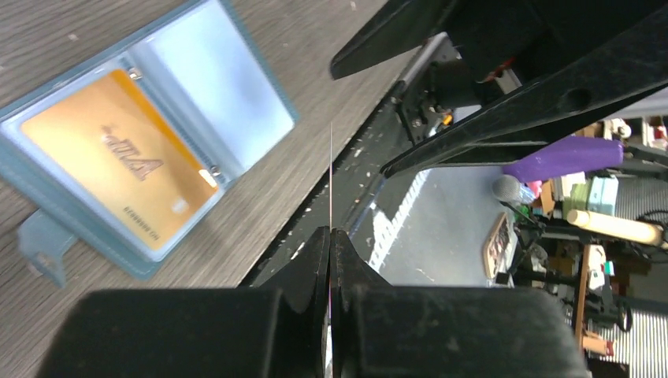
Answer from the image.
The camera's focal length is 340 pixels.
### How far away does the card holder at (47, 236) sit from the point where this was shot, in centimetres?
15.9 cm

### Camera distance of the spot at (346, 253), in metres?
0.105 m

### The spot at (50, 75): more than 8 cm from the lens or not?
yes

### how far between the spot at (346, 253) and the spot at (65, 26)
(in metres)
0.179 m

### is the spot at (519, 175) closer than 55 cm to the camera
no

